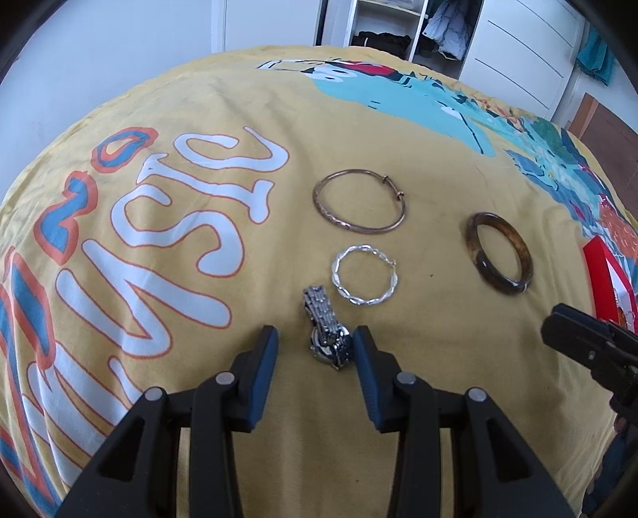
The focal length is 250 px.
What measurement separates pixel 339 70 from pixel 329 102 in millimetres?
257

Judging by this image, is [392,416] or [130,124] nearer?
[392,416]

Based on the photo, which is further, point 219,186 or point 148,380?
point 219,186

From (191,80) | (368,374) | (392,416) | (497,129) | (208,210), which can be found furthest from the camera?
(497,129)

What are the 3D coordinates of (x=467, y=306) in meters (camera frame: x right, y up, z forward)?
(0.095, -0.024, 0.131)

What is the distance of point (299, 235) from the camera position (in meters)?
0.146

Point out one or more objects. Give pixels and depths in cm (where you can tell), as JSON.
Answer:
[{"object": "twisted silver bracelet", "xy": [364, 275]}, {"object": "silver metal watch", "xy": [327, 331], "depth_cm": 11.1}, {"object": "wardrobe", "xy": [515, 51]}, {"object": "dark brown bangle", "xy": [499, 253]}, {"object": "yellow bedspread", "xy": [239, 99], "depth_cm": 23.6}, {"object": "thin copper bangle", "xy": [360, 200]}]

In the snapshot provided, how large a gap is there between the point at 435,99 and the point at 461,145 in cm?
25.3

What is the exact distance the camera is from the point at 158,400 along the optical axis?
0.198 feet

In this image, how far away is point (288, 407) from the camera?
0.091 m

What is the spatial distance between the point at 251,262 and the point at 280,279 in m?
0.018

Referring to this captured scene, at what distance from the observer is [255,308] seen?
0.113 meters

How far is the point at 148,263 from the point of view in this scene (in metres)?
0.109

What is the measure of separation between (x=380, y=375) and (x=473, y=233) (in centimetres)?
14.2

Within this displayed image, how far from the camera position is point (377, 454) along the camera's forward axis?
83 millimetres

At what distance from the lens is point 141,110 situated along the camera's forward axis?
0.758 feet

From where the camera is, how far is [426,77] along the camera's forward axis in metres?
0.502

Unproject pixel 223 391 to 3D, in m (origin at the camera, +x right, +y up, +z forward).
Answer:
(-0.030, -0.040, 0.069)
